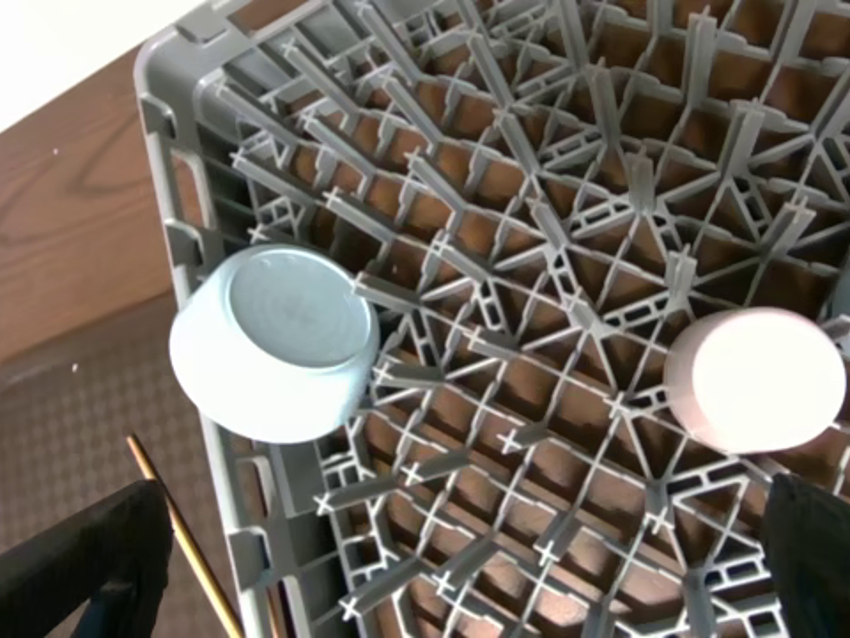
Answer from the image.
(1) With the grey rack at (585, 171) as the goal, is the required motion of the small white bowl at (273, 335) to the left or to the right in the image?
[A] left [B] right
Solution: B
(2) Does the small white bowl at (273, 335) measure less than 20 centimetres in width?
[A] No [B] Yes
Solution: B
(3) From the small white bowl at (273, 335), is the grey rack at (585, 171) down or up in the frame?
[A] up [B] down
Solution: A
